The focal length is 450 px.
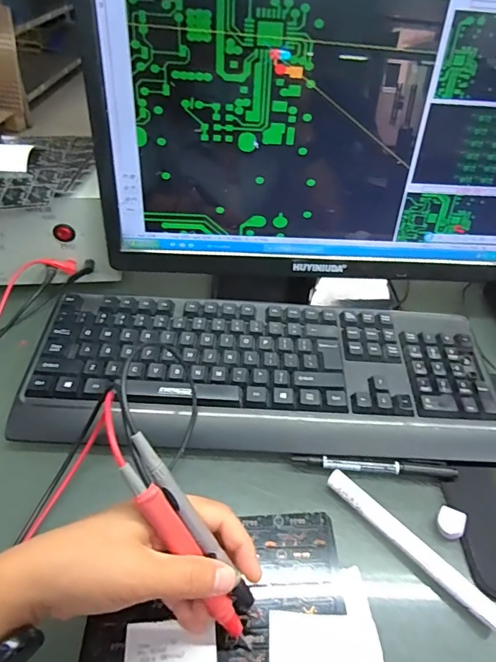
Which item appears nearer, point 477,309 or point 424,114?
point 424,114

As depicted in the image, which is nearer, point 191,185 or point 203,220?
point 203,220

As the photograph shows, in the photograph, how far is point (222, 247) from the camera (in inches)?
18.32

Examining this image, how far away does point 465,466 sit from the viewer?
15.69 inches

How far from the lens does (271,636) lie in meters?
0.305

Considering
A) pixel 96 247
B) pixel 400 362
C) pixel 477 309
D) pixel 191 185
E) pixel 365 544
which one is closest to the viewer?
pixel 365 544

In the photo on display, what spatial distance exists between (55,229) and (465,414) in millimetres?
445

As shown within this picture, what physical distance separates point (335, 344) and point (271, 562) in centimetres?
20.2

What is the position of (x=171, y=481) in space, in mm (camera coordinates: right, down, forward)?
(-46, 91, 282)

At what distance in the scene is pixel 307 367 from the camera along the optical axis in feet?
1.404

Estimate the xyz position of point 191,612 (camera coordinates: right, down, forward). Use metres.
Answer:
(-0.035, 0.177, 0.297)

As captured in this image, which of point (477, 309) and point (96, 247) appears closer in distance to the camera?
point (96, 247)

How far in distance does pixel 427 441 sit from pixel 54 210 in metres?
0.426

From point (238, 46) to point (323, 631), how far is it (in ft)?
1.445

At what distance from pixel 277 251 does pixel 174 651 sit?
340 mm

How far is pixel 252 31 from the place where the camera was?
13.81 inches

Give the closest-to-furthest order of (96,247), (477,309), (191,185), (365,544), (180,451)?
(365,544)
(180,451)
(96,247)
(477,309)
(191,185)

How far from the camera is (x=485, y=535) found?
0.361 metres

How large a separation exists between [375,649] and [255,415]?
181 mm

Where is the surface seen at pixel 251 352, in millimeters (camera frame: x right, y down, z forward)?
(3, 20, 435)

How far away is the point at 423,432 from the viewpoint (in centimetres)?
40.3

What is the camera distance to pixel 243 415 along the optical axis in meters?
0.401

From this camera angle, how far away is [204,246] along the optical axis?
464 mm
